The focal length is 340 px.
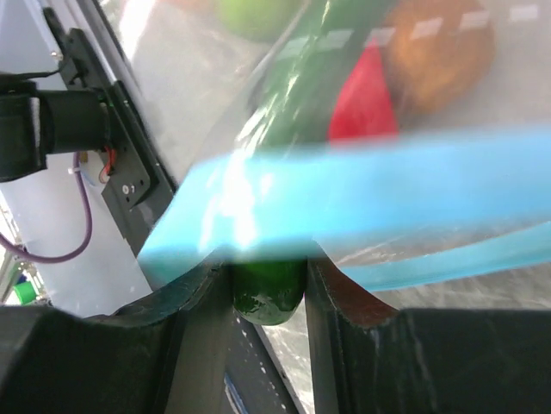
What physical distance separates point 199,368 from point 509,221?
6.68 inches

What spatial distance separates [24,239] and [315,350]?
78.7 cm

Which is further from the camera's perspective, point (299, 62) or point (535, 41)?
point (299, 62)

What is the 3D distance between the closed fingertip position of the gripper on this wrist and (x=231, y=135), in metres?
0.15

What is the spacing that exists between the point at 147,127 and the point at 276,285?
281mm

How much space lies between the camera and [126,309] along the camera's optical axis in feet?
0.25

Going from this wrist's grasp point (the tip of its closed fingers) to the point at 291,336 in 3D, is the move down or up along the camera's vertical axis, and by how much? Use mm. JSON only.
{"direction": "down", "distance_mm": 94}

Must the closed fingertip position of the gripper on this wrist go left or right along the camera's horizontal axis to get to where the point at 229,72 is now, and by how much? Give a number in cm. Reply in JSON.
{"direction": "left", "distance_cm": 3.6}

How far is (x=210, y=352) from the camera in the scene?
3.71 inches

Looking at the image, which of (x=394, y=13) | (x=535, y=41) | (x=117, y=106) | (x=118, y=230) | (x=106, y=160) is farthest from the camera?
(x=118, y=230)

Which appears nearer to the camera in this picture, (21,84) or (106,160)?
(21,84)

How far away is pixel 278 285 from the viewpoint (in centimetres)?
12.4

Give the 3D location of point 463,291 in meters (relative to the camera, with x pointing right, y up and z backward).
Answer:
(0.107, -0.050, -0.198)

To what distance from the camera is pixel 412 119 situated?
192 mm

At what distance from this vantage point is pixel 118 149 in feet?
1.19

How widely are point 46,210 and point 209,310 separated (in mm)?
604

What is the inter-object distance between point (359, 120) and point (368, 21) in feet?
0.18

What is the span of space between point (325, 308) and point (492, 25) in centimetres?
16.7

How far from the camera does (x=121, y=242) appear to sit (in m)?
0.42

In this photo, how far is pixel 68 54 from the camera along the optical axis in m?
0.37

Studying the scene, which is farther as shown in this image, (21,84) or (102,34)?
(102,34)

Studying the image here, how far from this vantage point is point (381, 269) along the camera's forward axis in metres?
0.22

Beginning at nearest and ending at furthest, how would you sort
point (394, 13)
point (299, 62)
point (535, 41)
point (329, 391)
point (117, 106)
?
point (329, 391), point (535, 41), point (394, 13), point (299, 62), point (117, 106)

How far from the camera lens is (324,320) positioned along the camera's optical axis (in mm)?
73

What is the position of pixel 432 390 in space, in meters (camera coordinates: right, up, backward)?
(0.013, -0.016, -0.030)

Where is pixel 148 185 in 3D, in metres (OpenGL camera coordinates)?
(-0.137, 0.021, -0.346)

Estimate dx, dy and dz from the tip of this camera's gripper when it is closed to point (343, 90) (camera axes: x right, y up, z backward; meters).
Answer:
(0.043, 0.088, -0.057)
